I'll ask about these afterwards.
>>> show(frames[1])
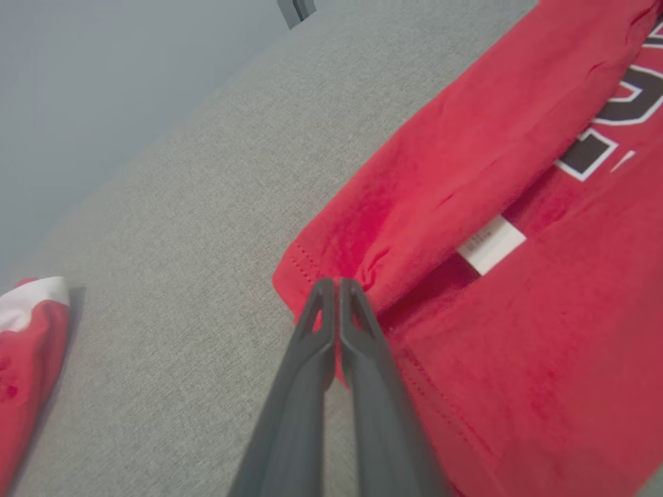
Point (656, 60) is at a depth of 15.4 cm.
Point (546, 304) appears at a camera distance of 12.6 cm.
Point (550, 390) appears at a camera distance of 11.5 cm.
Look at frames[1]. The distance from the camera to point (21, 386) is 19.6 cm.
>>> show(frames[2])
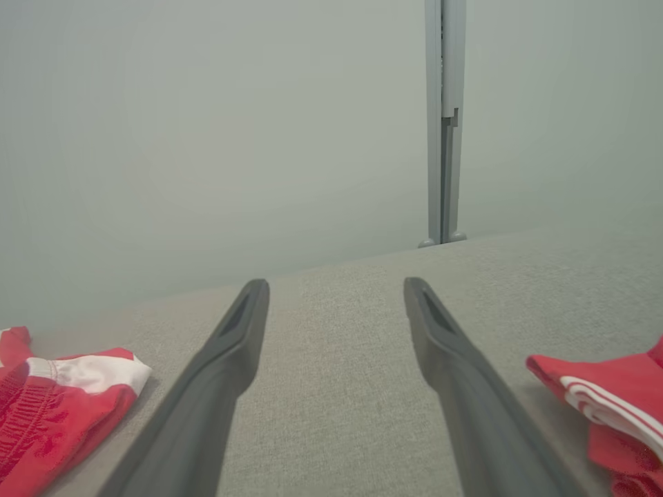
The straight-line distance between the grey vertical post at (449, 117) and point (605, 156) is 39.1 cm.
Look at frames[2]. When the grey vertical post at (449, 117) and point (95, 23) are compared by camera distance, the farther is the grey vertical post at (449, 117).
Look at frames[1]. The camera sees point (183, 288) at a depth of 20.6 cm.
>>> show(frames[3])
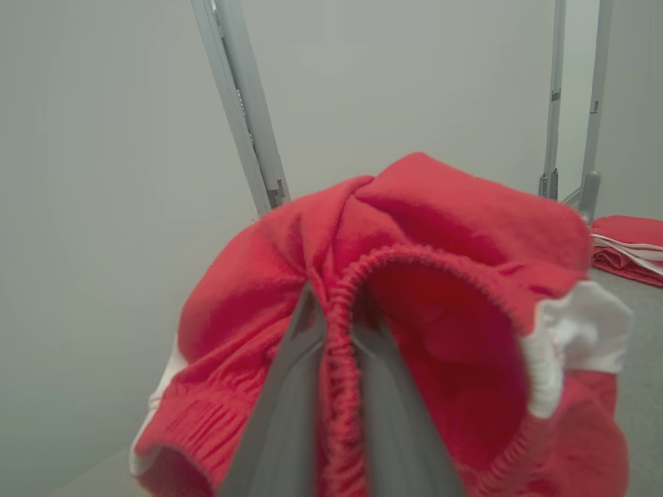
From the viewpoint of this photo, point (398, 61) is 71.6 cm away.
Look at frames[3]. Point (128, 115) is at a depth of 47.9 cm.
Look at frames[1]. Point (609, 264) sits 12.6 cm from the camera.
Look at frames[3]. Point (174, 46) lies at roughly 48.8 cm from the camera.
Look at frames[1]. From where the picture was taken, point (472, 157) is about 15.8 cm away.
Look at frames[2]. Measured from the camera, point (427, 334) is 8.3 cm away.
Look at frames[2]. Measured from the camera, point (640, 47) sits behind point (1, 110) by 9.4 cm.
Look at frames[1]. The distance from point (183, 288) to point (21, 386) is 10.8 cm.
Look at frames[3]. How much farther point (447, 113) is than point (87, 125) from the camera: 38.3 cm.
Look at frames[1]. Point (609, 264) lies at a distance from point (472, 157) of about 7.1 cm.
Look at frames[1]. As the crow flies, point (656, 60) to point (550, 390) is 17.1 cm.
